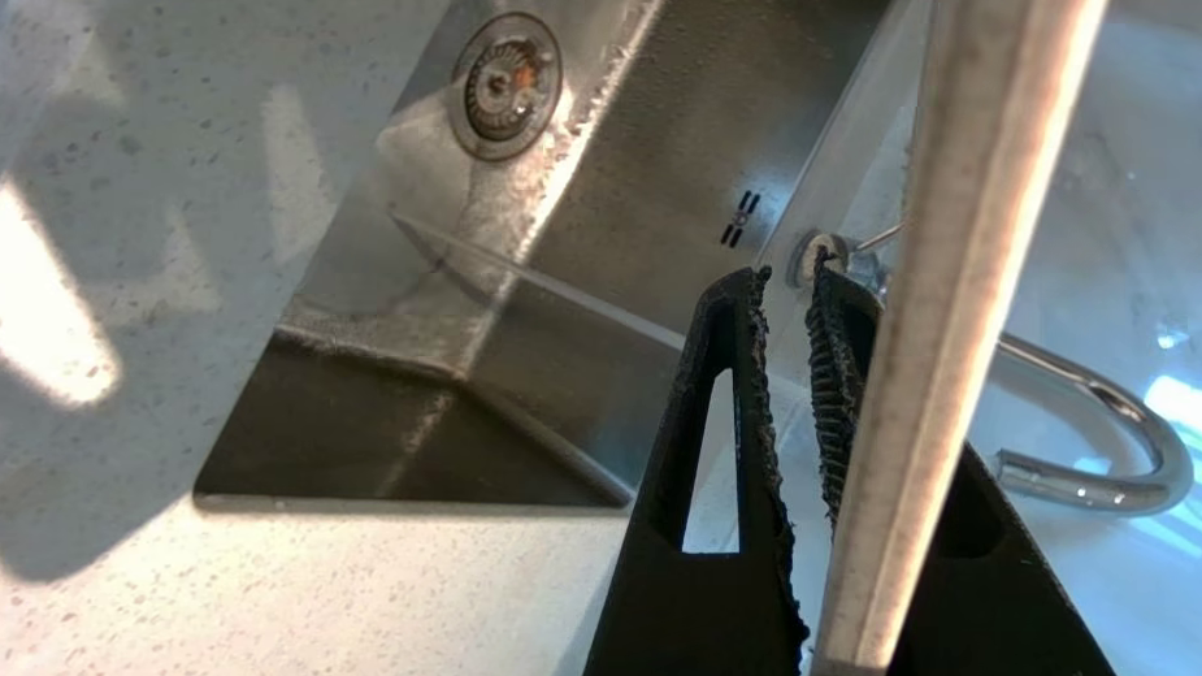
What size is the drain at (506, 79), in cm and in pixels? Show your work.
Actual span ≈ 11.1 cm
Edge pixels: (506, 14), (506, 157)
Span in the image = 157 - 14 = 143 px
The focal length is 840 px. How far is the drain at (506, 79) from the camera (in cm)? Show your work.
Distance = focal length × actual span / span in the image = 840 × 11.1 / 143 = 65.2 cm
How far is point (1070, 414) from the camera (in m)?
0.670
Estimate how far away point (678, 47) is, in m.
0.758
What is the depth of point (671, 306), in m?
0.706
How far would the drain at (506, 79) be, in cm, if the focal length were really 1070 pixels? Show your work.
Distance = focal length × actual span / span in the image = 1070 × 11.1 / 143 = 83.1 cm
